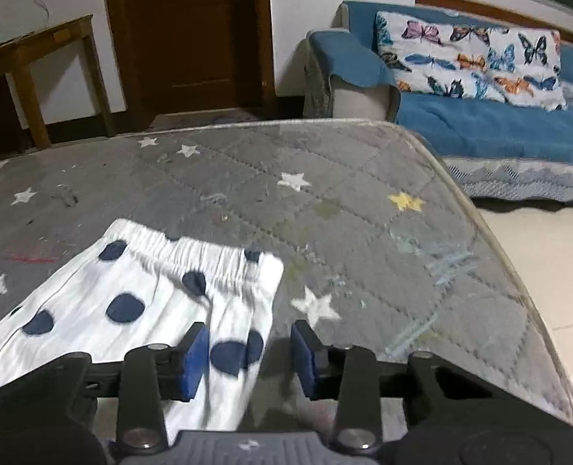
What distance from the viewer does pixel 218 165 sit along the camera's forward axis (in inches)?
11.20

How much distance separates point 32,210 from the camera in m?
0.249

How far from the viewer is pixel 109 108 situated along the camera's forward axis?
1828 millimetres

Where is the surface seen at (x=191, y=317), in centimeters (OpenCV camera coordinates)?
(-4.7, 4.2, 17.3)

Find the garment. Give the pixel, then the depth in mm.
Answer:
(131, 305), 174 mm

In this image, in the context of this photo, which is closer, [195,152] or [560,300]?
[195,152]

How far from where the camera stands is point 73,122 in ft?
6.046

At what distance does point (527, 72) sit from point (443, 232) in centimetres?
190.9

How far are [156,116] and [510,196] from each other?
6.337 ft

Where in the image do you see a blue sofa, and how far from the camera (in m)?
(521, 133), 1.160 m

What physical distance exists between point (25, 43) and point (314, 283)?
145.4 cm

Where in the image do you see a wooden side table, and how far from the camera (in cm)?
[17, 64], 96.6 cm

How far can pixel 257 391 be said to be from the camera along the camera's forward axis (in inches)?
5.62

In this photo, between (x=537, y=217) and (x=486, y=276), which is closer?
(x=486, y=276)

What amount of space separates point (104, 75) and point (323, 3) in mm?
1225

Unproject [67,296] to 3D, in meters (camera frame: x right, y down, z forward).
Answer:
(-0.121, 0.036, 0.176)

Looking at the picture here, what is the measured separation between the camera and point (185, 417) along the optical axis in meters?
0.132

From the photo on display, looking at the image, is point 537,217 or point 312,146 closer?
point 312,146

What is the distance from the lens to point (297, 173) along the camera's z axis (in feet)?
0.892

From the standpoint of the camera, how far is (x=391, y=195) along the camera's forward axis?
0.249 metres
